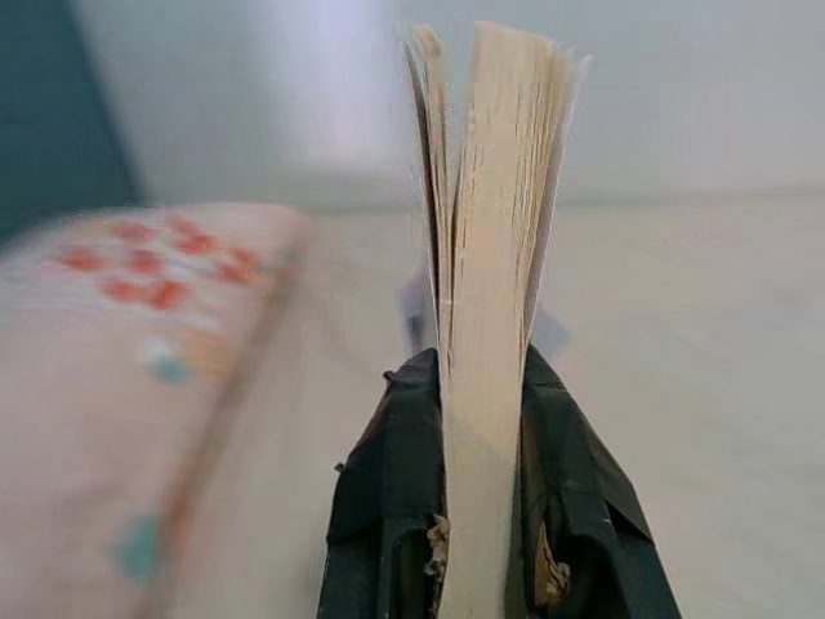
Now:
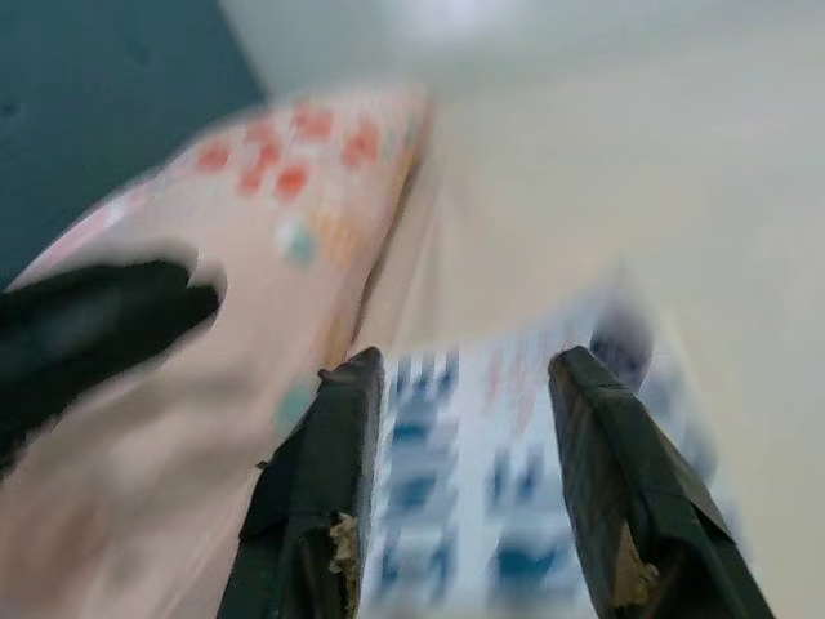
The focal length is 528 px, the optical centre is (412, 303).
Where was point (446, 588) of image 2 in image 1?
out of view
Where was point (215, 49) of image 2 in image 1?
[89, 129]
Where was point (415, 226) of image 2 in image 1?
[277, 344]
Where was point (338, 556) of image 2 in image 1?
on the gripper
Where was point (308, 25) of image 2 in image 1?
[193, 127]
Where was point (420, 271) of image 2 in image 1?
[278, 391]
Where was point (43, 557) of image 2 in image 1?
out of view
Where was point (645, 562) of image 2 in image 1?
on the gripper
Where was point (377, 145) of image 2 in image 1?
[251, 265]
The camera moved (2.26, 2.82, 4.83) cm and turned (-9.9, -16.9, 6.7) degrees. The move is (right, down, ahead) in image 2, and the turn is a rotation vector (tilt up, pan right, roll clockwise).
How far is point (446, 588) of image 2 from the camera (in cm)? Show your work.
Same point in image 1: out of view, so can't triangulate
Depth: about 22.6 cm
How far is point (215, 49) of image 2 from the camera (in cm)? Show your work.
Same point in image 1: (89, 129)
Lens distortion: small
Corrected for the turn = (89, 129) rotated by (9.9, 16.9, -6.7) degrees = (241, 80)
Disparity in y = 80 - 49 = 31 px
Pixels from centre = 80 - 303 = -223 px
Depth = (focal length * move down - pixels from centre * move ahead) / disparity = (528 * 2.82 - (-223) * 4.83) / 31 = (1488.96 - (-1077.09)) / 31 = 2566.05 / 31 = 82.8 cm
